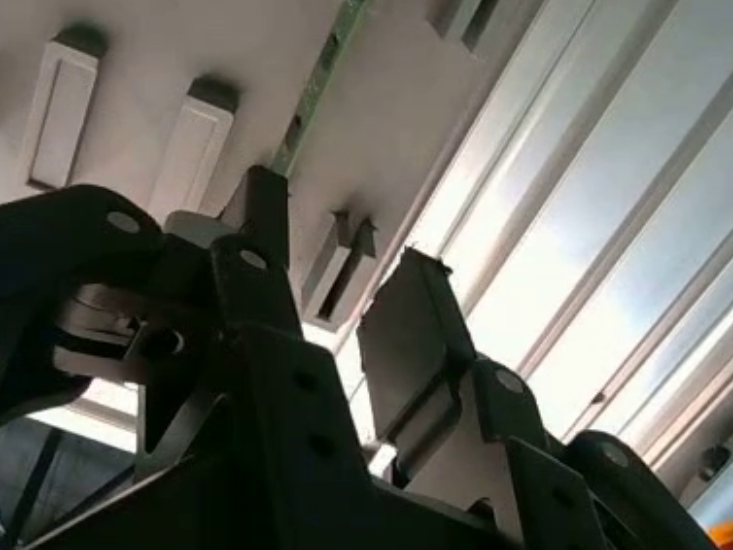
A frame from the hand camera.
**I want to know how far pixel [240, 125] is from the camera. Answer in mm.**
269 millimeters

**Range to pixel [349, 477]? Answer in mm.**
80 millimeters

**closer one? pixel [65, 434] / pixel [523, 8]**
pixel [523, 8]

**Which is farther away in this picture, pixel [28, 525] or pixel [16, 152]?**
pixel [28, 525]

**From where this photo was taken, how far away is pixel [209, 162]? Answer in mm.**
265 millimeters

